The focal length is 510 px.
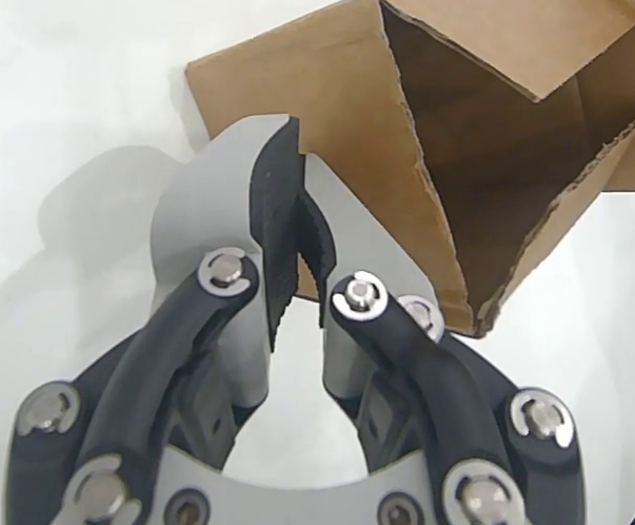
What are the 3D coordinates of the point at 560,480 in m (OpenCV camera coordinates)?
(0.033, 0.029, 0.074)

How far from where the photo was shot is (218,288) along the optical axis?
83mm

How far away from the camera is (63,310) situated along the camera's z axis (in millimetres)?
136

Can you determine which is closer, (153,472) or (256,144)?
(153,472)

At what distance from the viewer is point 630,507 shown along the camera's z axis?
43.9 cm

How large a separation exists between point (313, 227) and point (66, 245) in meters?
0.073

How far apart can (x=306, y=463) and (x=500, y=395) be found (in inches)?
5.11

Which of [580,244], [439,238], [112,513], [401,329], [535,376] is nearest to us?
[112,513]

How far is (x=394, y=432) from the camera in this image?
84mm

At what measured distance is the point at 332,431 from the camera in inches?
8.14

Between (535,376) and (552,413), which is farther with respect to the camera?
(535,376)

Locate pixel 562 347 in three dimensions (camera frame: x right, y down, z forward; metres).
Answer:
(0.156, 0.053, 0.338)

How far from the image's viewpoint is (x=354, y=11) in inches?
3.87

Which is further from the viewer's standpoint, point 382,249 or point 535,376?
point 535,376

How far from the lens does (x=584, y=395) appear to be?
36.6cm

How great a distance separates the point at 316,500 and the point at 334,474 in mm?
153

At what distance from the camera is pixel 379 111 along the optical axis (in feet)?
0.357

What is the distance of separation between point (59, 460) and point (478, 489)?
5.4 centimetres

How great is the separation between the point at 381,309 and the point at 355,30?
0.058 m

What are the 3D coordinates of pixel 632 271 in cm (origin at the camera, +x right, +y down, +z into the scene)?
(25.2, 0.7, 41.6)

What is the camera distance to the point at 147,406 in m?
0.070

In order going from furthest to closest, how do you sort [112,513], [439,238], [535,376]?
[535,376] → [439,238] → [112,513]

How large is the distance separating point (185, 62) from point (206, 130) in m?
0.022
